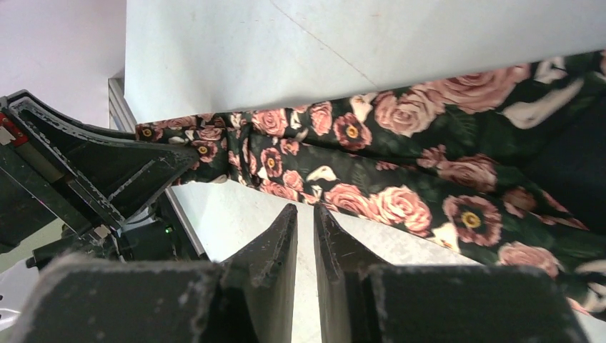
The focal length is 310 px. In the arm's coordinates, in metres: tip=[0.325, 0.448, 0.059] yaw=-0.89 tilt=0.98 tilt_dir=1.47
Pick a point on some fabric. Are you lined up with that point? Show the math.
Fabric: at (409, 156)
Going straight down, the gripper lands at: (350, 192)
Error right in the picture ≈ 0.029 m
Error up in the picture ≈ 0.023 m
Picture right, in the arm's axes = (cos(yaw), sin(yaw)) = (cos(-0.89), sin(-0.89)) = (0.629, -0.777)
Picture up, in the arm's axes = (-sin(yaw), cos(yaw)) = (0.777, 0.629)
Move = error right × picture right + error up × picture up = 0.029 × (0.629, -0.777) + 0.023 × (0.777, 0.629) = (0.036, -0.008) m
New position = tip + move = (0.325, 0.448) + (0.036, -0.008) = (0.361, 0.440) m
Length of the move = √(0.036² + (-0.008)²) = 0.037 m
Lined up (within 0.02 m)? 0.037 ≥ 0.02, so no
